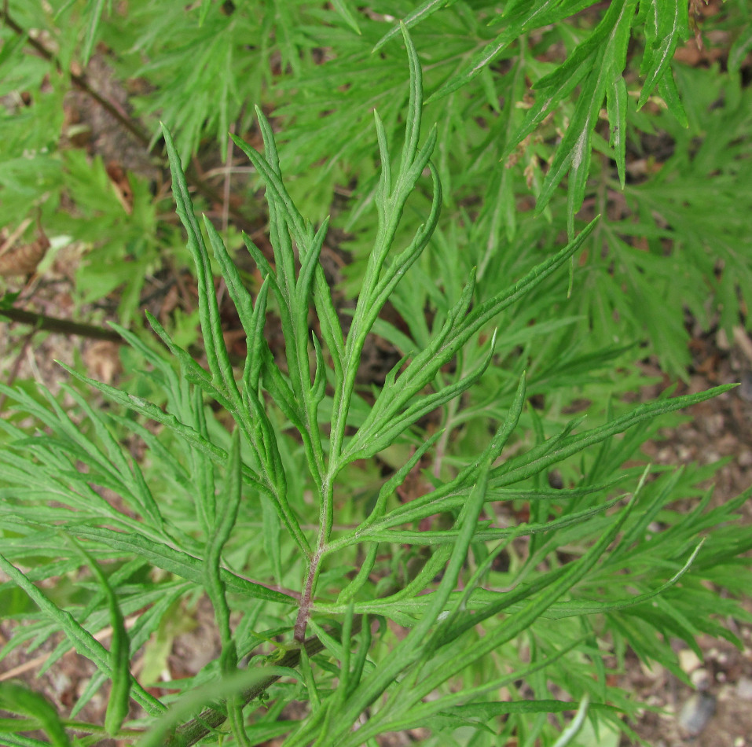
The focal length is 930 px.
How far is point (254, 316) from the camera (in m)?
0.183
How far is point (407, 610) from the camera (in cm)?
19.2
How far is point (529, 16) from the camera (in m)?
0.197
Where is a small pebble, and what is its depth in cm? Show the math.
Location: (696, 712)
Edges: (687, 733), (707, 693)
Size in the image = √((707 − 687)² + (733 − 693)²) = 45 px
Physical size ≈ 1.7 cm
Depth = focal length × physical size / size in the image = 930 × 1.7 / 45 = 35.1 cm
